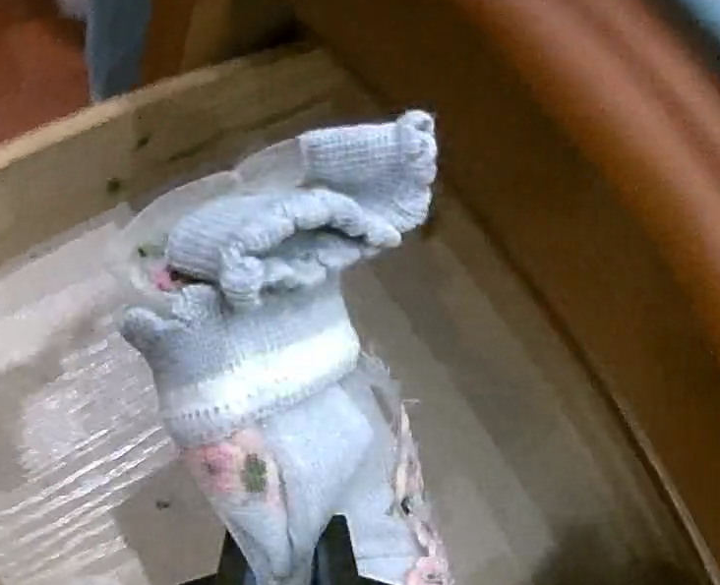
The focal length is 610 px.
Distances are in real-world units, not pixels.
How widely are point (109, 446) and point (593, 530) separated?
26.1cm

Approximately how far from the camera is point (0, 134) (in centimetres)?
55.2

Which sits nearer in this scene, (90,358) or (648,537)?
(90,358)

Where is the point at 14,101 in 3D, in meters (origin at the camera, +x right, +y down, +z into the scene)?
(-0.378, -0.228, 0.577)

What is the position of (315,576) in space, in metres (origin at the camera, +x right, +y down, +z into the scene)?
(-0.007, 0.052, 0.102)

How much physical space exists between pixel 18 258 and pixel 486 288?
251mm

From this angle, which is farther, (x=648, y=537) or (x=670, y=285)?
(x=648, y=537)

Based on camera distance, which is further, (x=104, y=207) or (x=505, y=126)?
(x=104, y=207)

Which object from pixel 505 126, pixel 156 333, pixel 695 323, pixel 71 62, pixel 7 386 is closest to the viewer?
pixel 156 333

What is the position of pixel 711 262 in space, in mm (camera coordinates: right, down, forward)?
(69, -8, 104)

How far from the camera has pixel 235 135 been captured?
0.306m

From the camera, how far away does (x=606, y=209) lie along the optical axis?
0.136m

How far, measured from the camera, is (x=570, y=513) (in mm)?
307

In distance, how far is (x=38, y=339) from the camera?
0.235 m

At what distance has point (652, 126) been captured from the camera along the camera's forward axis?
0.340ft

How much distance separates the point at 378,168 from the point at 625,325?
0.293 feet

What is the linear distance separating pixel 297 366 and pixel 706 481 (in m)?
0.126

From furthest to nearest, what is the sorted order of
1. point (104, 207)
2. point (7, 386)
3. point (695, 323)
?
point (104, 207) > point (7, 386) > point (695, 323)

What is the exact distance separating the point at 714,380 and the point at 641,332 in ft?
0.082

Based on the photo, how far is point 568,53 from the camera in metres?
0.109

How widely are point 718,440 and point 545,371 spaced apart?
20.6 cm

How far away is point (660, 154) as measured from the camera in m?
0.104

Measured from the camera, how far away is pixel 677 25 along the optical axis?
10.0 centimetres
